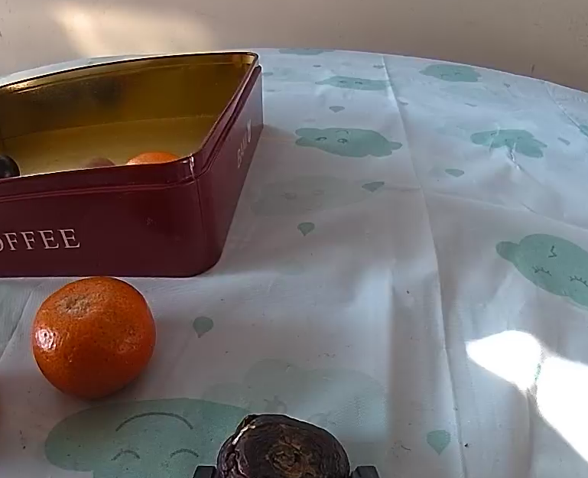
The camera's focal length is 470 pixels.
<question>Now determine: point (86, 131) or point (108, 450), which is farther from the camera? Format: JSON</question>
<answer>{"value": "point (86, 131)"}</answer>
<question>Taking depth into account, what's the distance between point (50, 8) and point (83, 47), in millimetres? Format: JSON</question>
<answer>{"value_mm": 91}</answer>
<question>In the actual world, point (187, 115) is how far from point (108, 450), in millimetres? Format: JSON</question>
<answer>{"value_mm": 259}</answer>
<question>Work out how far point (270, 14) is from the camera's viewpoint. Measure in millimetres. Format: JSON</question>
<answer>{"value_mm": 588}</answer>
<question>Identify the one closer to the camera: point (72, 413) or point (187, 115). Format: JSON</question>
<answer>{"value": "point (72, 413)"}</answer>
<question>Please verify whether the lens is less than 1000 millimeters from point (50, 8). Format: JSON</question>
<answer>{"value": true}</answer>
